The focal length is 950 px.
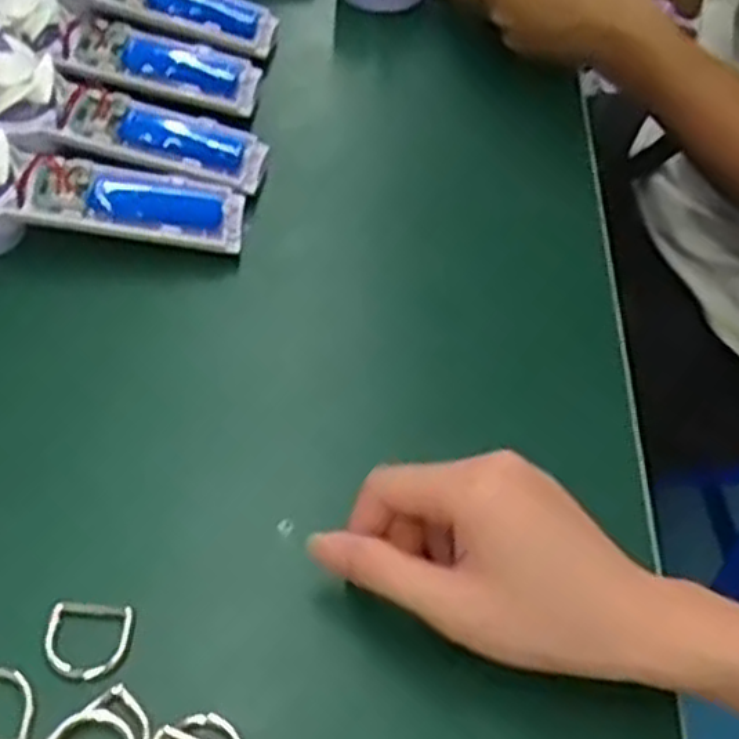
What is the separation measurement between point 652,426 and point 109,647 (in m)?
0.528

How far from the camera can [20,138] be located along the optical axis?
51.7 centimetres

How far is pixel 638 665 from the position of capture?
337 mm

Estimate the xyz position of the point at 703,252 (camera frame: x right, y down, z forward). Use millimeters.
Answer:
(242, -84, 709)

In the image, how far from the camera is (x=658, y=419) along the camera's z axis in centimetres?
76.6

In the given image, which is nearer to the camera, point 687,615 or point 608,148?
point 687,615

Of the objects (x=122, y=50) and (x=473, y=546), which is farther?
(x=122, y=50)

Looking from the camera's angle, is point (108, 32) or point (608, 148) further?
point (608, 148)

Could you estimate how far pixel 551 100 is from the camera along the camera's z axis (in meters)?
0.646

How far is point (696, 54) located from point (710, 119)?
0.124 ft

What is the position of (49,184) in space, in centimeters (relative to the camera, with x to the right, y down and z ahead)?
(-16.5, -9.5, 49.4)

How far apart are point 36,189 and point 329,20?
271 millimetres

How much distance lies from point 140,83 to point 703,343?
0.426 meters

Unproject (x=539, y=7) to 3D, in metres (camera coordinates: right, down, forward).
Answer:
(0.101, -0.214, 0.594)

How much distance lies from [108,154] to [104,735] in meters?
0.314

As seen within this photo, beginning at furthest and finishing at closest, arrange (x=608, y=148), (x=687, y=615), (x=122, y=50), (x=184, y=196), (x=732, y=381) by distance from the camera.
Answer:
(x=608, y=148) → (x=732, y=381) → (x=122, y=50) → (x=184, y=196) → (x=687, y=615)

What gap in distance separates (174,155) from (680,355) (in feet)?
1.315

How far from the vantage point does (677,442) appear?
77.2cm

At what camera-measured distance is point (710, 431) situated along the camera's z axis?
0.754 metres

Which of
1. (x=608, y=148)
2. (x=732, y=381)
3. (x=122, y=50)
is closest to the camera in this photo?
(x=122, y=50)

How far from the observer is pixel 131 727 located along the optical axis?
0.342 meters

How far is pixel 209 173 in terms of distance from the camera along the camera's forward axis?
0.518 metres

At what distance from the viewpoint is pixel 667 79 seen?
58.0 centimetres
